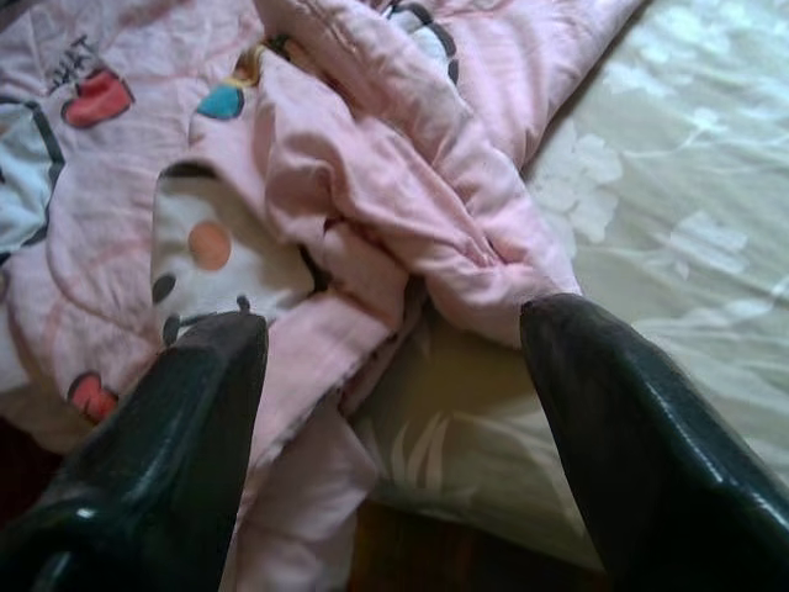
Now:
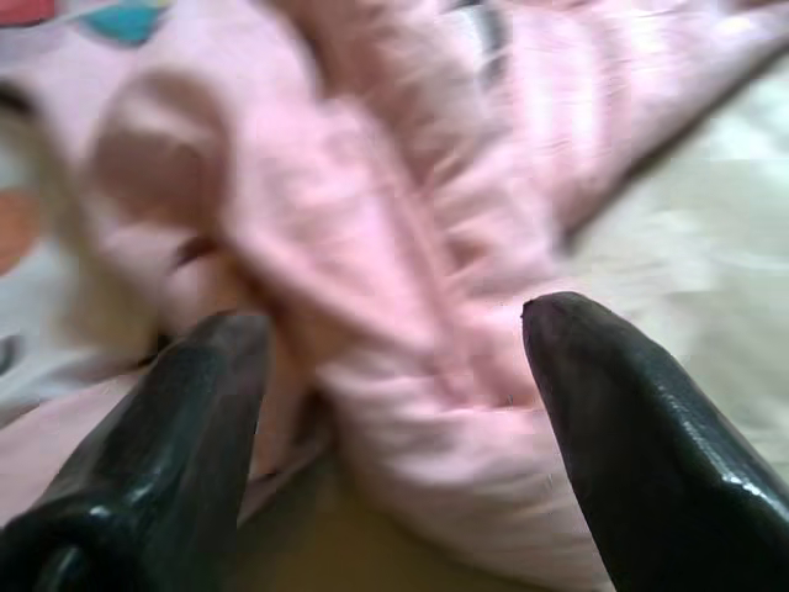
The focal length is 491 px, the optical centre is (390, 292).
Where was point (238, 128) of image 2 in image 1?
[341, 154]
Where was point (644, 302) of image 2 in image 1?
[582, 195]
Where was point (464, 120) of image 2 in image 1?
[450, 114]
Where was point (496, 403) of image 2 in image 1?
[506, 262]
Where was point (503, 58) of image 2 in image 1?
[456, 61]
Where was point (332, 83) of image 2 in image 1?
[359, 109]
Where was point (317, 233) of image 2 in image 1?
[392, 198]
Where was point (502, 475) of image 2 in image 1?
[517, 293]
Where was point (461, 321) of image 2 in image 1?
[478, 226]
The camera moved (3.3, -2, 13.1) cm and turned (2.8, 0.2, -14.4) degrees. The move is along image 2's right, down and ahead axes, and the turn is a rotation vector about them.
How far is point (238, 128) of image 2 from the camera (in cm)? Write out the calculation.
Match in image 1: (341, 154)
Lens distortion: small
With the camera's turn undone = (341, 154) rotated by (-2.8, -0.2, 14.4) degrees = (372, 171)
Shift in x = 372 - 238 = 134 px
Pixels from centre = 372 - 390 = -18 px
Depth = (focal length · move right - pixels from centre · move ahead) / shift = (491 · 3.3 - (-18) · 13.1) / 134 = (1620.3 - (-235.8)) / 134 = 1856.1 / 134 = 13.9 cm
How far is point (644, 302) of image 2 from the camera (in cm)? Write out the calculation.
Match in image 1: (582, 195)
Lens distortion: small
With the camera's turn undone = (582, 195) rotated by (-2.8, -0.2, 14.4) degrees = (594, 270)
Shift in x = 594 - 644 = -50 px
Pixels from centre = 594 - 390 = 204 px
Depth = (focal length · move right - pixels from centre · move ahead) / shift = (491 · 3.3 - 204 · 13.1) / (-50) = (1620.3 - 2672.4) / (-50) = -1052.1 / (-50) = 21.0 cm
